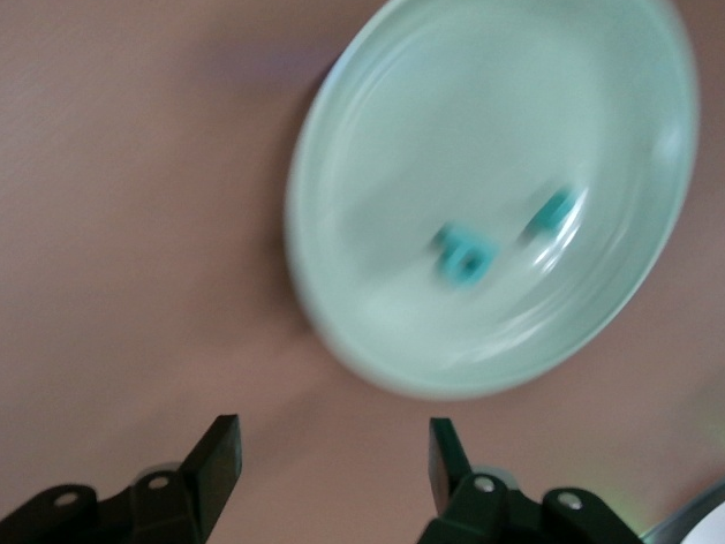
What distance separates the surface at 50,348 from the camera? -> Approx. 192 mm
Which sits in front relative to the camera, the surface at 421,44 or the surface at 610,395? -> The surface at 421,44
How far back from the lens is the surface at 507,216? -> Approx. 223 mm
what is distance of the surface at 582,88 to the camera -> Approx. 204 mm
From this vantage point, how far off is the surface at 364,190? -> Approx. 196 mm
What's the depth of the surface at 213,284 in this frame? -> Approx. 200 mm
